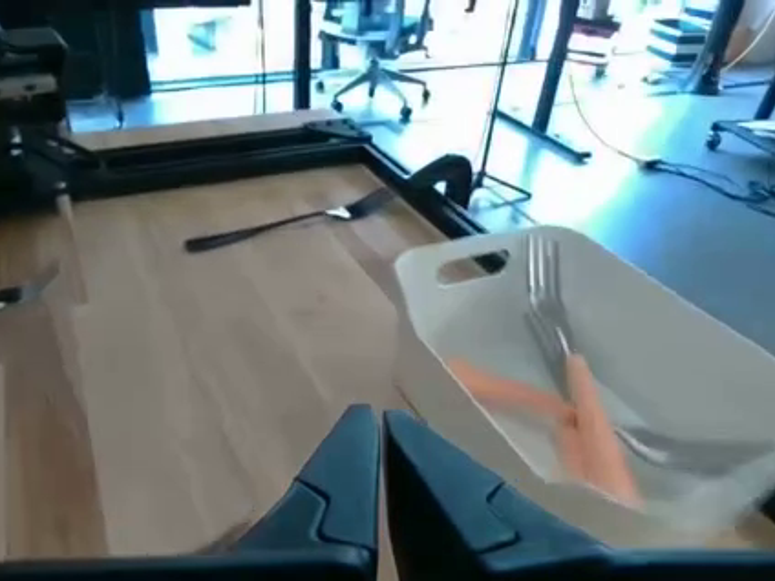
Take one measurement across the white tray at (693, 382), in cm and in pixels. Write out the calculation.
Actual span ≈ 21.0 cm
Edge pixels: (395, 263), (760, 496)
Span in pixels = √((760 - 395)² + (496 - 263)²) = 433 px
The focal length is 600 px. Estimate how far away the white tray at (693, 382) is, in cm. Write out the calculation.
Distance = focal length · actual span / span in pixels = 600 · 21.0 / 433 = 29.1 cm
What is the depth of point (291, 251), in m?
0.50
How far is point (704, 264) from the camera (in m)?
2.24
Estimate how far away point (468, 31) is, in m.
3.37
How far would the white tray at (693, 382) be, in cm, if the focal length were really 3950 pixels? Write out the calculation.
Distance = focal length · actual span / span in pixels = 3950 · 21.0 / 433 = 191.6 cm
